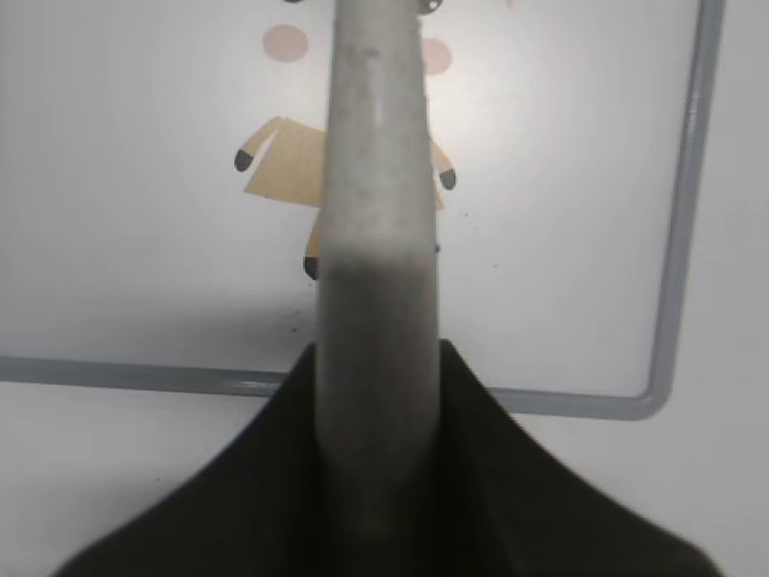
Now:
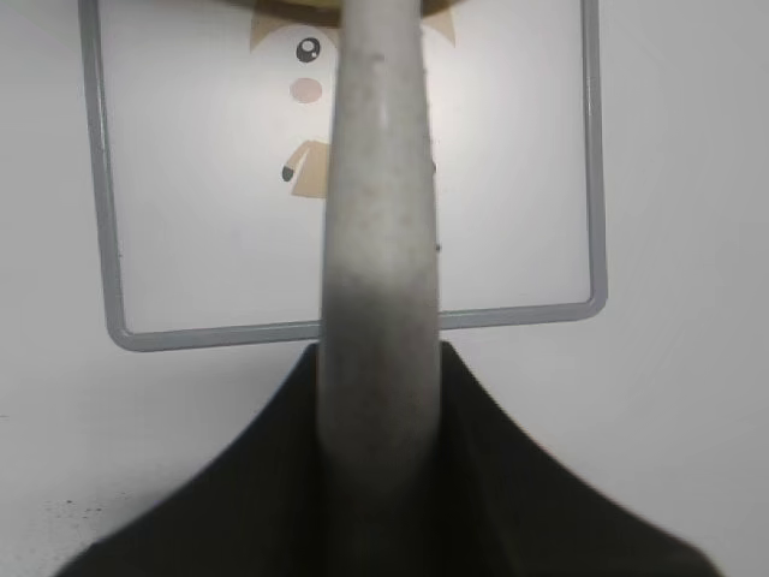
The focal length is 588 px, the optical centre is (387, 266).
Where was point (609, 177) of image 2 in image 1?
[701, 227]
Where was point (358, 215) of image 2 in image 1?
moved
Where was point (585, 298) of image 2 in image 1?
[639, 393]
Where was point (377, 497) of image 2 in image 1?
moved
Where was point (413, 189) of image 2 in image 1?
moved
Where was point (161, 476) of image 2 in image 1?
[27, 544]
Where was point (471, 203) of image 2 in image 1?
[498, 238]
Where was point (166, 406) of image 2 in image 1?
[42, 455]
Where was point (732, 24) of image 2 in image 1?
out of view
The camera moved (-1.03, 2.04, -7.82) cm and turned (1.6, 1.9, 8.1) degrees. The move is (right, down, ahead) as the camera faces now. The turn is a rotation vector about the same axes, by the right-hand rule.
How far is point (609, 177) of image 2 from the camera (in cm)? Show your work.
In image 1: (701, 227)
Lens distortion: small
With the camera's turn undone = (701, 227) rotated by (-1.6, -1.9, -8.1) degrees = (668, 202)
Parallax in x = 668 - 609 = 59 px
Pixels from centre = 668 - 387 = 281 px
Depth = (focal length * move right - pixels from centre * move ahead) / parallax = (588 * (-1.03) - 281 * (-7.82)) / 59 = (-605.64 - (-2197.42)) / 59 = 1591.78 / 59 = 27.0 cm
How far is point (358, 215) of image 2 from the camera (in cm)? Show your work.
In image 1: it moved, so can't triangulate
Depth: about 8.3 cm
